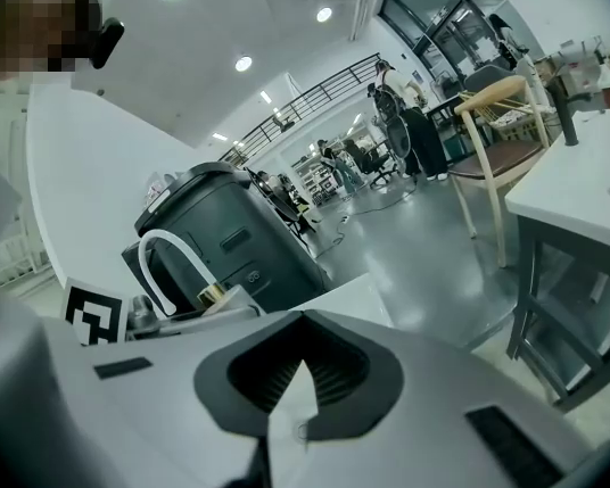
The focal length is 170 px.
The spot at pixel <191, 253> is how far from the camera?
The spot at pixel <191, 253> sits about 28.2 cm away.
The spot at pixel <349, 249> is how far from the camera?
The spot at pixel <349, 249> sits about 169.1 cm away.
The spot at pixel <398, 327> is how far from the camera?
The spot at pixel <398, 327> sits about 72.7 cm away.
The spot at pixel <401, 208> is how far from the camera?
The spot at pixel <401, 208> sits about 171.1 cm away.
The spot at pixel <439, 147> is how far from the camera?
The spot at pixel <439, 147> sits about 145.8 cm away.
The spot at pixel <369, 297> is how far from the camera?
The spot at pixel <369, 297> sits about 30.3 cm away.
